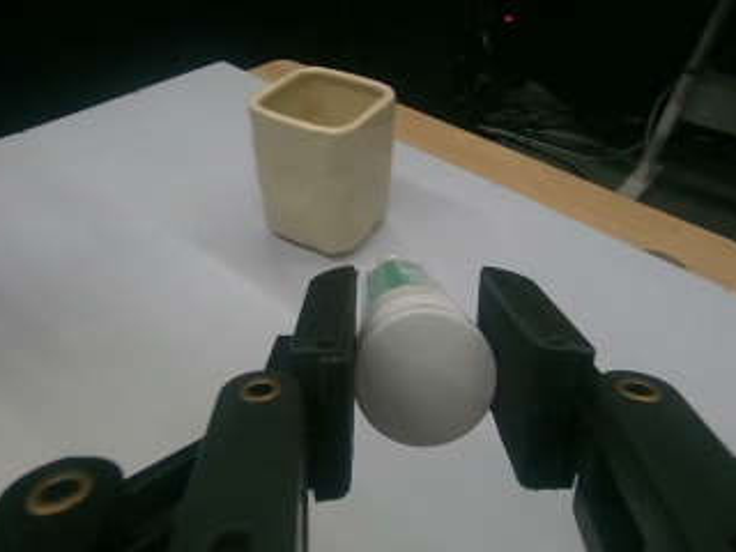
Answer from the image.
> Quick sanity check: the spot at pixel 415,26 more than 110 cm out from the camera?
Yep
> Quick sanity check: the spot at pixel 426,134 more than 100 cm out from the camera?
Nope
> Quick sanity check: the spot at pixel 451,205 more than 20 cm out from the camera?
Yep
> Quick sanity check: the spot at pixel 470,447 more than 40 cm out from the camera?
Nope
